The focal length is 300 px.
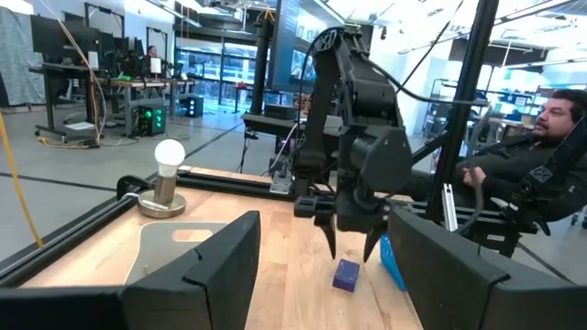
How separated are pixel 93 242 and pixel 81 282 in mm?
108

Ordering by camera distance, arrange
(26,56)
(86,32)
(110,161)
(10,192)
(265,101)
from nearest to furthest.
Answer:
(265,101) < (10,192) < (110,161) < (86,32) < (26,56)

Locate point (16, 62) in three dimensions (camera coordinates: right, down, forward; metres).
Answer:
(-4.315, -1.633, 4.554)

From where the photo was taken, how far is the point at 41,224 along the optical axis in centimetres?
205.5

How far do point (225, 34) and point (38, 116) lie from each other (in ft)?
11.432

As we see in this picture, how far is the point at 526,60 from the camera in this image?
4.968 m

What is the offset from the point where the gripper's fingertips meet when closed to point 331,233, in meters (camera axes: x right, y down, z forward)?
(0.046, 0.083, 0.357)

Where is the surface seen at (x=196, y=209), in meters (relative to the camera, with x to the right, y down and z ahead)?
(-0.226, 0.094, 0.677)

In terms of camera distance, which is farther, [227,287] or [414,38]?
[414,38]

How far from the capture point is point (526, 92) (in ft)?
16.532

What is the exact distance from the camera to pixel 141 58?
4.734 m

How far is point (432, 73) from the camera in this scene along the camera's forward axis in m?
5.083

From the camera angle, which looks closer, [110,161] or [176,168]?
[176,168]

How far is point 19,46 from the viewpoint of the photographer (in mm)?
4537

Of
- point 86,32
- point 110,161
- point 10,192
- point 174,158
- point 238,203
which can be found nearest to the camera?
point 174,158

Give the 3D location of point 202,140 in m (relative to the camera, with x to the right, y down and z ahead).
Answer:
(-1.501, -0.442, 4.760)

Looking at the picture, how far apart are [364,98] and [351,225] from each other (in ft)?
0.567

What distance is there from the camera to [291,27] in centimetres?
116.4

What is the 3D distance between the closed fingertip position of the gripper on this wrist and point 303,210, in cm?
34.4

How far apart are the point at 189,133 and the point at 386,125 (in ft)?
16.781

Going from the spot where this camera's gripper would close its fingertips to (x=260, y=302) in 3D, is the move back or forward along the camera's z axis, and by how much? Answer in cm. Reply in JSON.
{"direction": "forward", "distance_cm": 31.0}

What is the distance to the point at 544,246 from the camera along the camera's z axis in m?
2.685

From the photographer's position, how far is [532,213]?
2.581 feet

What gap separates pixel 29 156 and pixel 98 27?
2529mm

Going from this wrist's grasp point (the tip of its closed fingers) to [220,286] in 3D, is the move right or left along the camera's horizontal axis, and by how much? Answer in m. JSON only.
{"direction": "left", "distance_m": 0.027}

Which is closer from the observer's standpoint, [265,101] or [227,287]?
[227,287]

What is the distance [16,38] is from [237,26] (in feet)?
11.153
